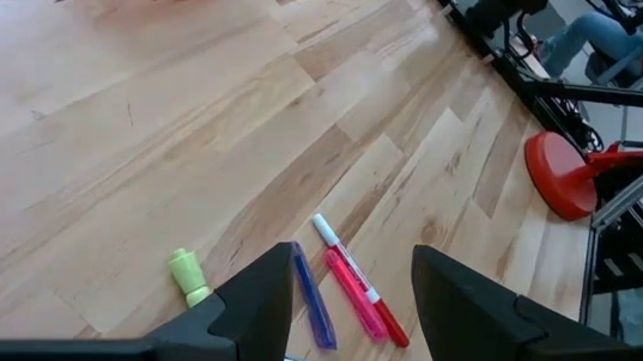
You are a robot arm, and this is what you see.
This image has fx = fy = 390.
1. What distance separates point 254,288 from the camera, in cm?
7
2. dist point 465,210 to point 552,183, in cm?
20
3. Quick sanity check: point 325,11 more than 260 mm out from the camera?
yes
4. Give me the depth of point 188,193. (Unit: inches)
11
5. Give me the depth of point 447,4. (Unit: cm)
66
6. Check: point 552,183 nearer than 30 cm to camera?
no
